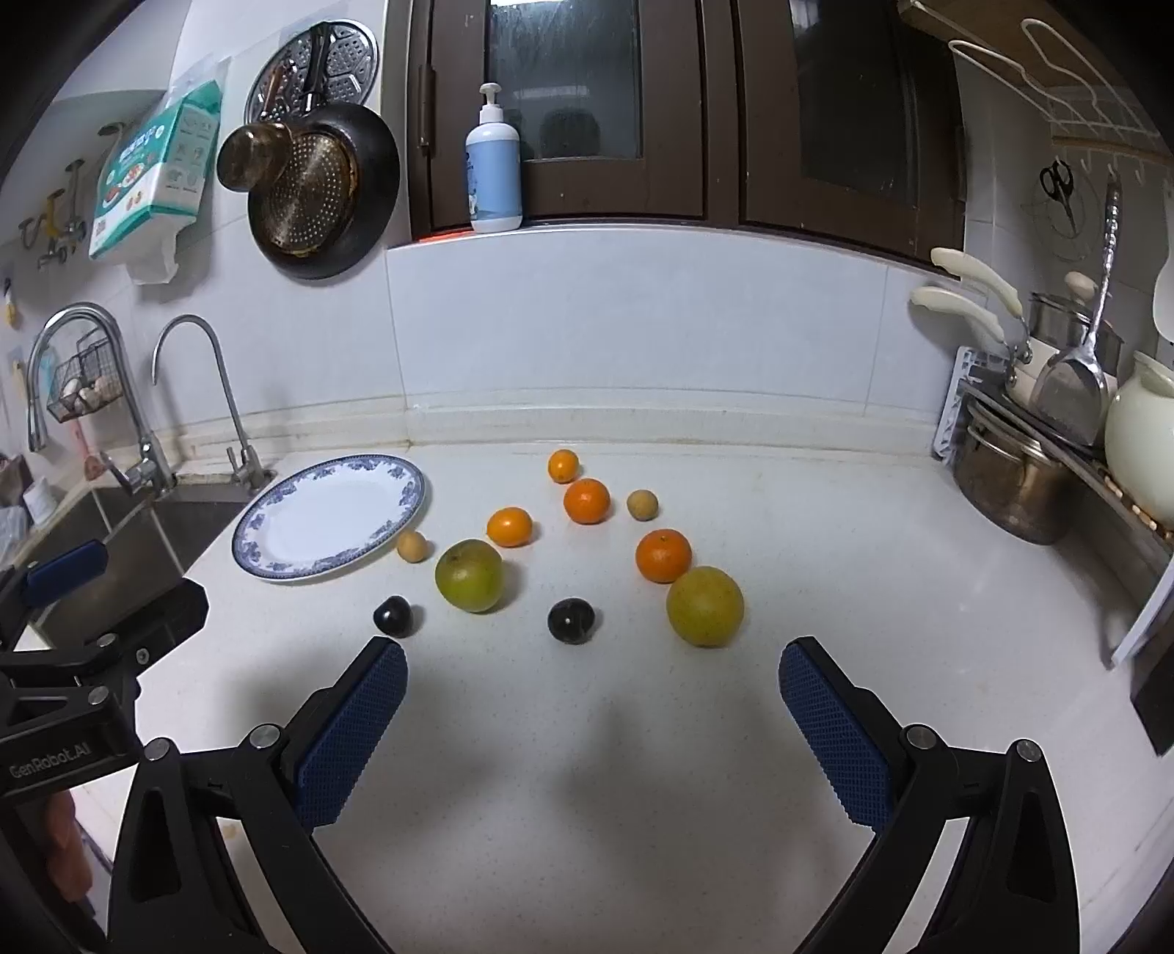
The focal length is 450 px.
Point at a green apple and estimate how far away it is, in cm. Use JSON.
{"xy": [470, 577], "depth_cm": 28.6}
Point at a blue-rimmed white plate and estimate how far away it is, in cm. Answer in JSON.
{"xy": [340, 508], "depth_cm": 41.7}
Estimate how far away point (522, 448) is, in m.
0.525
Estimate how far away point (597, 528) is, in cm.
39.2
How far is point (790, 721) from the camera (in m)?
0.228
